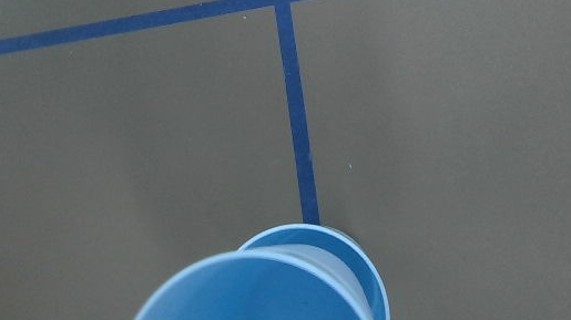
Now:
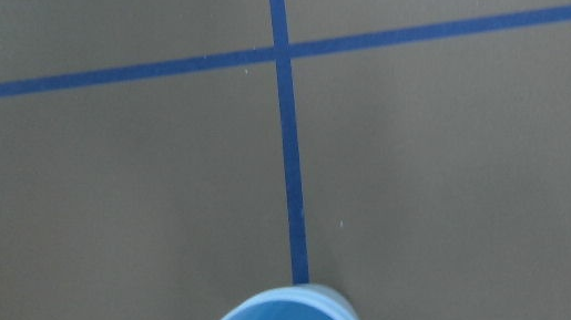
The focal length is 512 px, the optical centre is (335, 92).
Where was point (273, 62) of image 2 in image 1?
[272, 7]
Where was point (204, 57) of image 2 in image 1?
[200, 4]
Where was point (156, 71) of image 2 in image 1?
[152, 21]
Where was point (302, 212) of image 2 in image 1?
[308, 157]
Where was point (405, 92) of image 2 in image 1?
[410, 31]
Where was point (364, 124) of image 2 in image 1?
[368, 66]
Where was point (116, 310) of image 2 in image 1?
[125, 264]
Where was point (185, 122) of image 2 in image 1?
[185, 72]
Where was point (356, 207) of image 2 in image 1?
[364, 150]
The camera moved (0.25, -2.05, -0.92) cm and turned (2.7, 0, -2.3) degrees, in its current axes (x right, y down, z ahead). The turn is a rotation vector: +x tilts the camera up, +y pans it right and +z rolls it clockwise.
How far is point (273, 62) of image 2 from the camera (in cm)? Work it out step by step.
In image 1: (272, 7)
Lens distortion: small
Corrected for the turn = (272, 7) rotated by (-2.7, 0, 2.3) degrees = (275, 29)
Parallax in y = 29 - 62 = -33 px
Pixels from centre = 29 - 92 = -63 px
Depth = (focal length * move down - pixels from centre * move ahead) / parallax = (512 * (-2.05) - (-63) * (-0.92)) / (-33) = (-1049.6 - 57.96) / (-33) = -1107.56 / (-33) = 33.6 cm
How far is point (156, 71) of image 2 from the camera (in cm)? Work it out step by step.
In image 1: (152, 21)
Lens distortion: small
Corrected for the turn = (152, 21) rotated by (-2.7, 0, 2.3) degrees = (156, 38)
Parallax in y = 38 - 71 = -33 px
Pixels from centre = 38 - 92 = -54 px
Depth = (focal length * move down - pixels from centre * move ahead) / parallax = (512 * (-2.05) - (-54) * (-0.92)) / (-33) = (-1049.6 - 49.68) / (-33) = -1099.28 / (-33) = 33.3 cm
